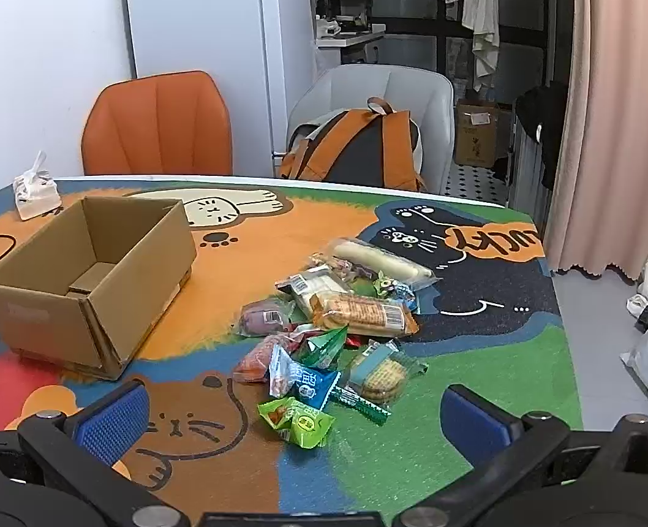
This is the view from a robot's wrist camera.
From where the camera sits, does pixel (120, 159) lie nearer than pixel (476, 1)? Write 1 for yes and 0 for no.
1
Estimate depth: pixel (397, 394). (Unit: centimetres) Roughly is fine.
38
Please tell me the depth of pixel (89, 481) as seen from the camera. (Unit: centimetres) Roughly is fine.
6
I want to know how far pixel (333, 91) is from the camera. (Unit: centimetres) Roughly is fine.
120
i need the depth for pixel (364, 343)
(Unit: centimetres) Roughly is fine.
44
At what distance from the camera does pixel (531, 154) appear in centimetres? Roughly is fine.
182
